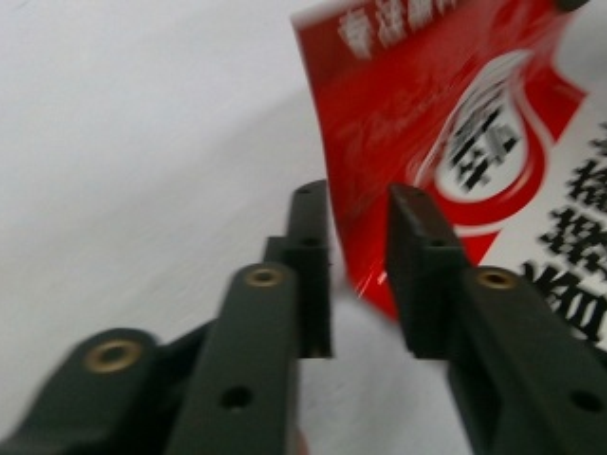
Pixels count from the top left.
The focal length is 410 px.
the spot at pixel (429, 435) or the spot at pixel (38, 220) nearer to camera The spot at pixel (429, 435)
What distance is the spot at pixel (465, 294) from the camera at? Roughly is fine. ~3 in
Which is more close to camera, the spot at pixel (274, 336) or the spot at pixel (109, 57)? The spot at pixel (274, 336)
Find the depth of the spot at pixel (215, 139). Roughly is fine. ~6 in
